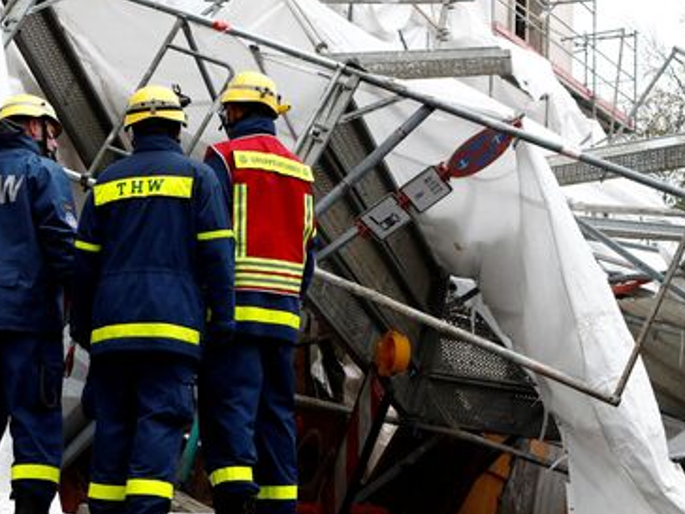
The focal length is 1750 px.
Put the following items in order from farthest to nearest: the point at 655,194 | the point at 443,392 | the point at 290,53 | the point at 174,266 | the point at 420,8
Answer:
the point at 420,8 > the point at 655,194 > the point at 443,392 > the point at 290,53 > the point at 174,266

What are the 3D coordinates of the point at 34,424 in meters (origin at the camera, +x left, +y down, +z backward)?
(1.17, 0.64, -6.73)

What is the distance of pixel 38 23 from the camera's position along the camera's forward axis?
9086 mm

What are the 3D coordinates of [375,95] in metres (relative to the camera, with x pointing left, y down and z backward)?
(-0.18, -0.87, -9.45)

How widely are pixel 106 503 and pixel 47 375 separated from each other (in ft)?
1.80

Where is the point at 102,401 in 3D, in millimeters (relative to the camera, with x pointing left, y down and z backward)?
(919, 556, -6756)

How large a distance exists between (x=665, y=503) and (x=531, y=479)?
469 cm

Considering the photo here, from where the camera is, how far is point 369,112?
8987 mm

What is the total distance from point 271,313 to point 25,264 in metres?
0.99

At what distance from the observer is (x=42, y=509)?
667 centimetres

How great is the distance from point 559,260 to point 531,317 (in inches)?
14.5

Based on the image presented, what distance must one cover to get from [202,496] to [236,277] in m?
3.49

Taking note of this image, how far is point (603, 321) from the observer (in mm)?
8999

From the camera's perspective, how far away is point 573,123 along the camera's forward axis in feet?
53.5

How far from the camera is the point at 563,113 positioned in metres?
16.2

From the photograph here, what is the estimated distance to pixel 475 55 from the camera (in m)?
8.87

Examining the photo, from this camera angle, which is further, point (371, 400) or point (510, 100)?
point (510, 100)

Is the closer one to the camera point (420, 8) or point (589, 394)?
point (589, 394)

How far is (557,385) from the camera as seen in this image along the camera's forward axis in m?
9.17

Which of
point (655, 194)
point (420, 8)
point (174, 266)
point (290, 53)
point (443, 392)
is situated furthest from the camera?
point (420, 8)

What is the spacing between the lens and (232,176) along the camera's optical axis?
724 centimetres

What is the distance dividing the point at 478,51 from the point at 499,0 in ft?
49.7

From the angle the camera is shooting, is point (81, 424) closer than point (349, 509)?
Yes
